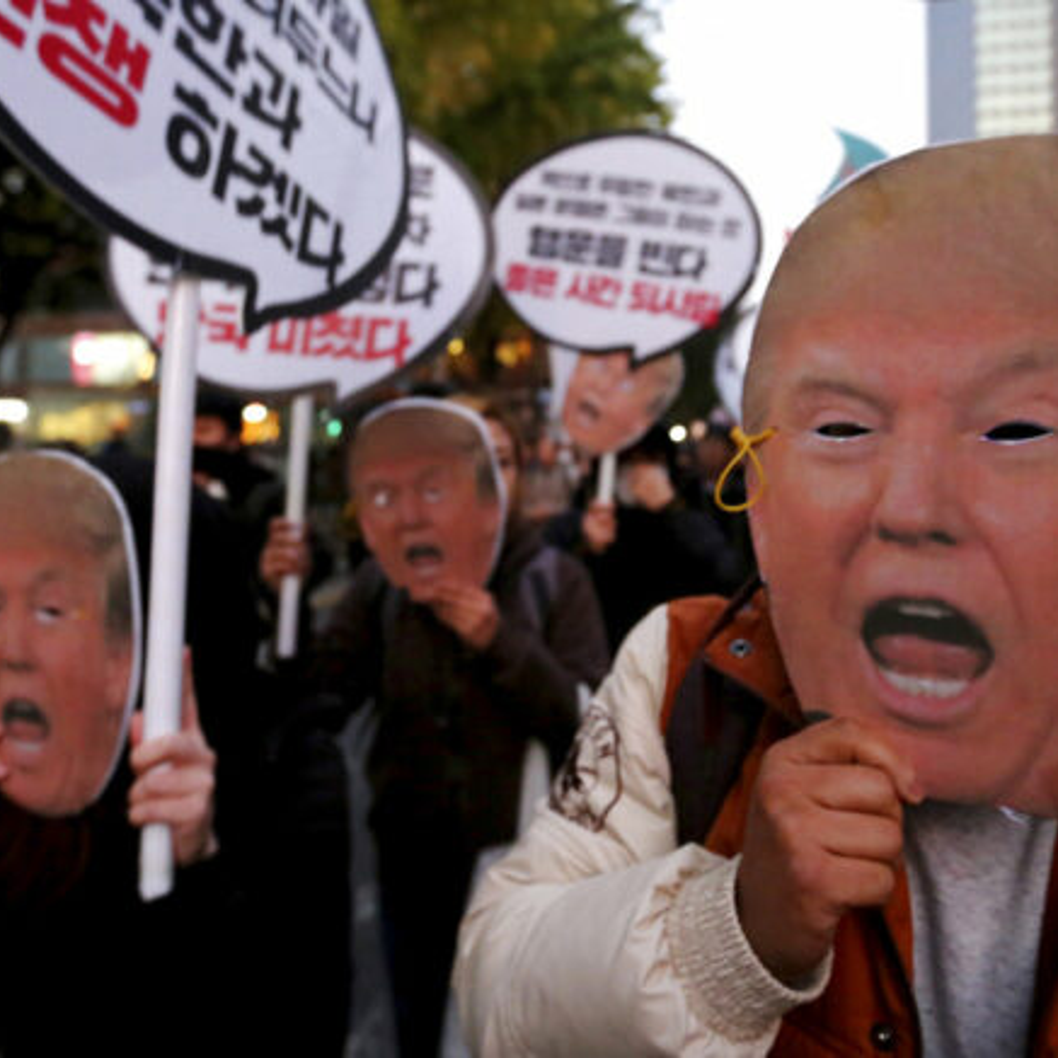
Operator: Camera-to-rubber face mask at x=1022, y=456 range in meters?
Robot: 0.573
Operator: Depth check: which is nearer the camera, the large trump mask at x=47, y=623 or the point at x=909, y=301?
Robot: point at x=909, y=301
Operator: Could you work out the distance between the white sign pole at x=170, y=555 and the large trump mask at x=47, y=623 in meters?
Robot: 0.144
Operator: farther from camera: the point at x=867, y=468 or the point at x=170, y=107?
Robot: point at x=170, y=107
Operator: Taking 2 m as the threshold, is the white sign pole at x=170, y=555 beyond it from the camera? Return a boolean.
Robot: False
